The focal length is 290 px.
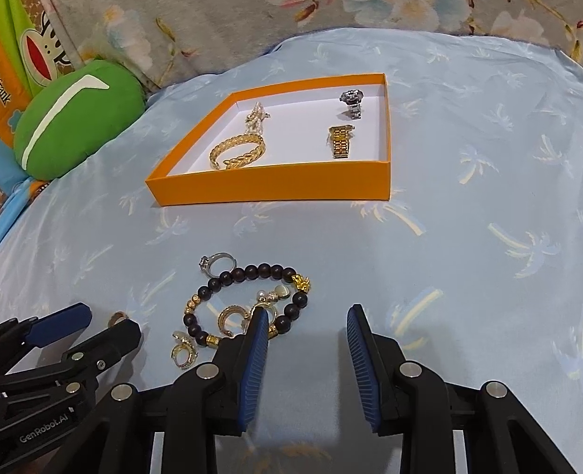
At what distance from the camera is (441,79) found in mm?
307

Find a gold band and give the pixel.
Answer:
[340, 140]

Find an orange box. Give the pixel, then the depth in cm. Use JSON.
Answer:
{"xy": [268, 189], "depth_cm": 21.1}

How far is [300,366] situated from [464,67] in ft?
1.376

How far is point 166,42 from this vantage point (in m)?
0.478

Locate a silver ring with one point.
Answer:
(352,102)

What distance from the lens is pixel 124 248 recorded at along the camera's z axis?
0.229 metres

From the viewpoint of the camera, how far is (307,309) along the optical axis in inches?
5.84

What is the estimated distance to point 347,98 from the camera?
0.273 m

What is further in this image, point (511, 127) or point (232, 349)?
point (511, 127)

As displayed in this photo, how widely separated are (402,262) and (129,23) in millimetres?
685

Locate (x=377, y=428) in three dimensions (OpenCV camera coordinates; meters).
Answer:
(0.022, 0.051, 0.063)

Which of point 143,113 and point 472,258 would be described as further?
point 143,113

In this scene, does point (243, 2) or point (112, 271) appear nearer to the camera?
point (112, 271)

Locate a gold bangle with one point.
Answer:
[237, 150]

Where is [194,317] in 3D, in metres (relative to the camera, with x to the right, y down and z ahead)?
(-0.056, 0.046, 0.156)

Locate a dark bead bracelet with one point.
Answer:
(249,298)

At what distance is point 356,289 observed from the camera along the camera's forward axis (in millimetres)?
149

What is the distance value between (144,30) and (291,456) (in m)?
0.712

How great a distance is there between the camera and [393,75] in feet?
1.107

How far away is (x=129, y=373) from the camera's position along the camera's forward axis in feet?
0.465

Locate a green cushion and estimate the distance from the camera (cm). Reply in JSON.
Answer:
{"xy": [76, 116], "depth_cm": 46.2}

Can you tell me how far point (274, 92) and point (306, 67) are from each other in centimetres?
10.4
